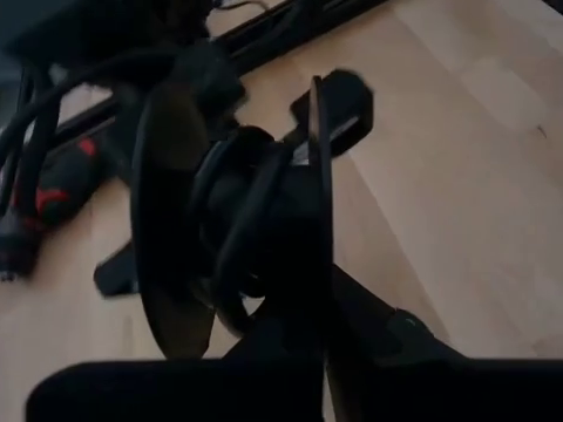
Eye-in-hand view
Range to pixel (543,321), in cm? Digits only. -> 25
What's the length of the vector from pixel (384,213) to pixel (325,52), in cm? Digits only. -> 24
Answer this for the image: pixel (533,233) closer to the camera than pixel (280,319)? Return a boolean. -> False
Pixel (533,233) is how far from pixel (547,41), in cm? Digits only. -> 21
